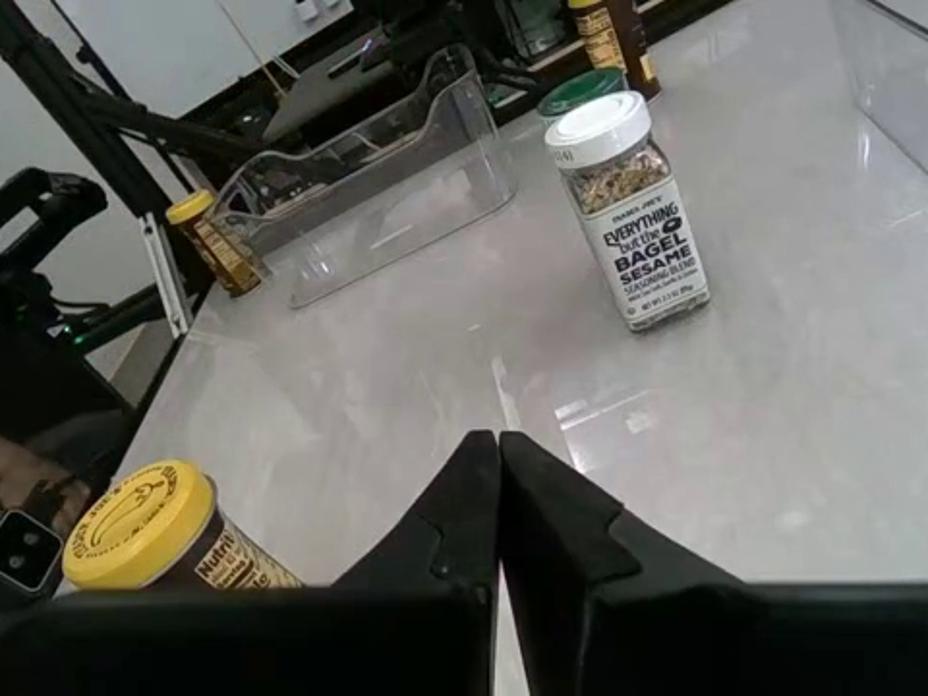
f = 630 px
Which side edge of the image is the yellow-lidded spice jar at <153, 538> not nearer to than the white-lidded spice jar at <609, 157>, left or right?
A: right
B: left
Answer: A
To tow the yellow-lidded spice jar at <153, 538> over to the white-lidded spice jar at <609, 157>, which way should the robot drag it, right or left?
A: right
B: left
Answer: A
